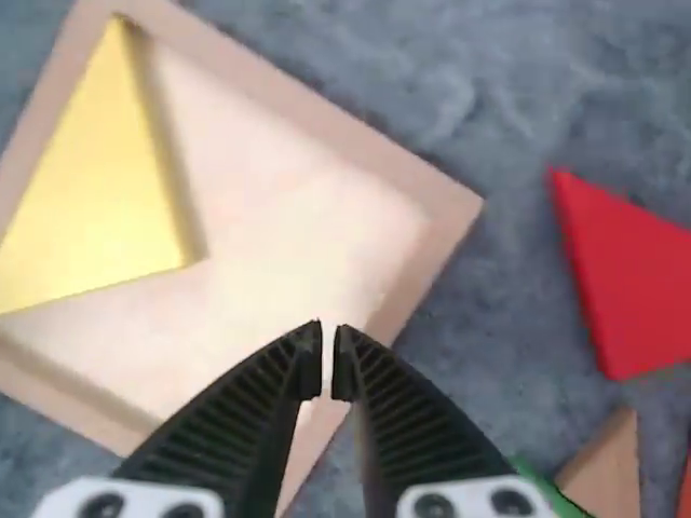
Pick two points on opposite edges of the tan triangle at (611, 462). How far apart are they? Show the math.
Real span ≈ 2.1 cm
Edge pixels: (569, 462), (637, 462)
Apparent span = 637 − 569 = 68 px
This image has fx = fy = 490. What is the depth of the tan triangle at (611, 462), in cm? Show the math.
Depth = focal length × real span ÷ apparent span = 490 × 2.1 ÷ 68 = 15.1 cm
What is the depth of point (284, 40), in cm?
14.2
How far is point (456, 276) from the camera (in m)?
0.15
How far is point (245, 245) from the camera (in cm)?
15.0
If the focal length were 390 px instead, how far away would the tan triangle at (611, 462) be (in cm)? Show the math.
Depth = focal length × real span ÷ apparent span = 390 × 2.1 ÷ 68 = 12.0 cm
